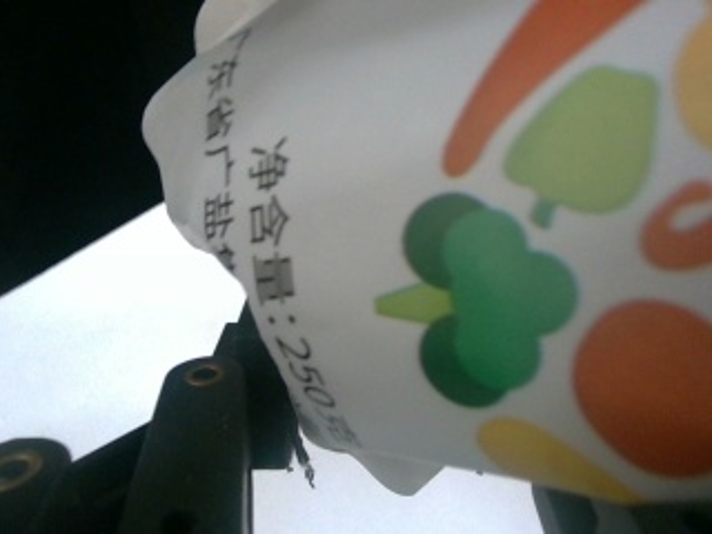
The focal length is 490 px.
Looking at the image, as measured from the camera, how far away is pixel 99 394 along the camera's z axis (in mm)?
240

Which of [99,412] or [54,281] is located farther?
[54,281]

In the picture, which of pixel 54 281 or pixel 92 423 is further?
pixel 54 281

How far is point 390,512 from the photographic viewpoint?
17.5cm

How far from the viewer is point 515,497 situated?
0.575ft

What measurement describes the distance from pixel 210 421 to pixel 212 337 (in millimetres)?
214

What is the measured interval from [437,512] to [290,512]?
0.176 feet

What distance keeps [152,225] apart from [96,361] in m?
0.18

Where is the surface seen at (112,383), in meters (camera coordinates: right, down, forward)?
(-0.128, 0.061, 0.247)

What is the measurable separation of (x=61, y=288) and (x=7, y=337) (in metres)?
0.06

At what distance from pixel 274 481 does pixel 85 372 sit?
0.14m

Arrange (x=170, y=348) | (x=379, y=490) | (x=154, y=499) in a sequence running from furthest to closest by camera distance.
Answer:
(x=170, y=348)
(x=379, y=490)
(x=154, y=499)

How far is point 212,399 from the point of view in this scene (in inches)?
2.81

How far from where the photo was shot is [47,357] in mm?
272

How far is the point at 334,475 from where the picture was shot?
190mm

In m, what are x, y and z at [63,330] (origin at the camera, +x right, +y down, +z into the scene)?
(-0.184, 0.040, 0.293)

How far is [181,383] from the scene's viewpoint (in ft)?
0.24

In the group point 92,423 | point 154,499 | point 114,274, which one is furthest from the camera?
point 114,274

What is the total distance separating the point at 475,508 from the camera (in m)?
0.17

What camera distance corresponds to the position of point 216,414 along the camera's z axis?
68mm

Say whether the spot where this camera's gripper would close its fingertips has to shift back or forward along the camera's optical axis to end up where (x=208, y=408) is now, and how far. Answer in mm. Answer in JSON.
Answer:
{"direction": "back", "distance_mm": 43}

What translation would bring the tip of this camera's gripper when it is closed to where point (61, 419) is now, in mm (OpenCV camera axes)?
(-148, 69, 116)

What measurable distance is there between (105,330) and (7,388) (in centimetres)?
5.8

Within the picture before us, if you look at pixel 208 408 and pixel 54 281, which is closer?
pixel 208 408

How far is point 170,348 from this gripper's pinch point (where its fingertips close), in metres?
0.19

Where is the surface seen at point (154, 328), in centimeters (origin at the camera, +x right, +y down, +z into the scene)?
(-12.1, 3.7, 28.3)
